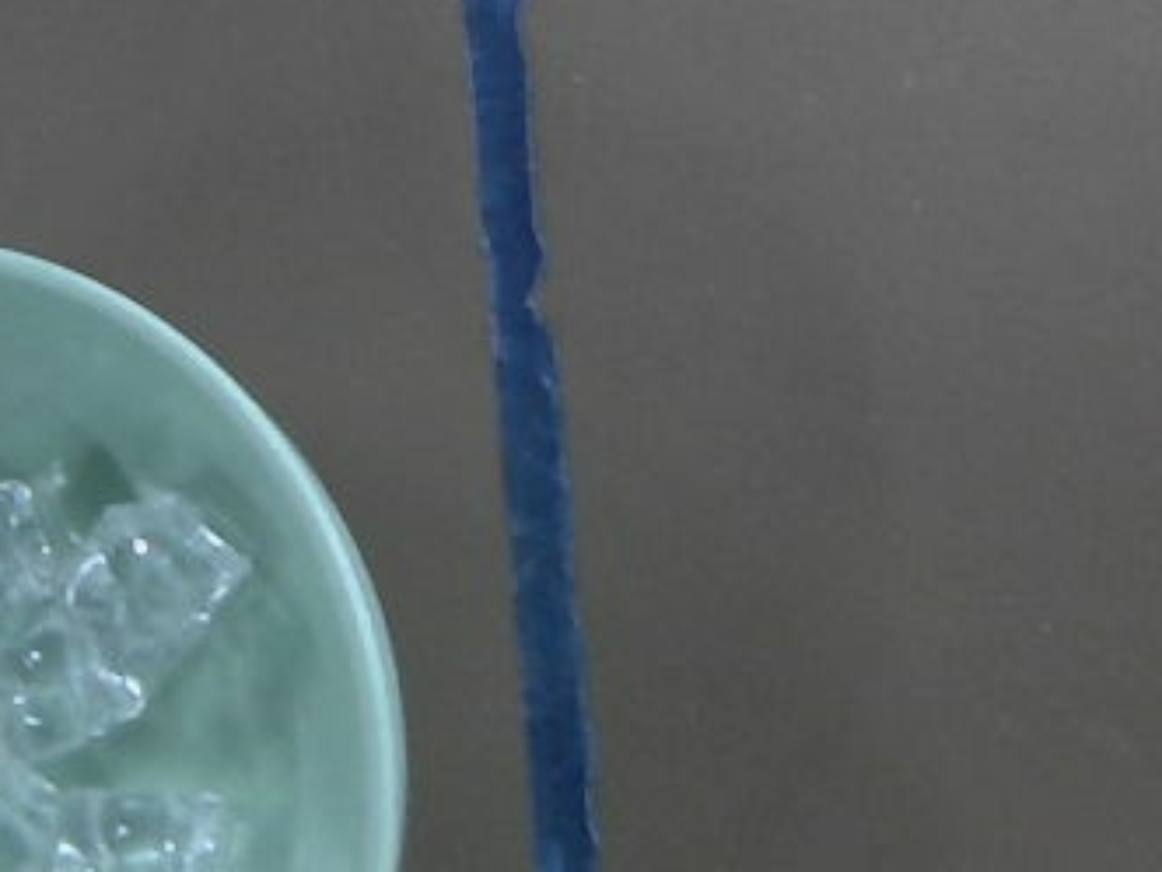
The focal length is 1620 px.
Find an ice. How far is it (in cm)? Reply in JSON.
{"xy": [141, 852], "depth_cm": 23.9}
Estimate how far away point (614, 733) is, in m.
0.24
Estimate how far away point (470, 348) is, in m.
0.25
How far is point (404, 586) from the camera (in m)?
0.25
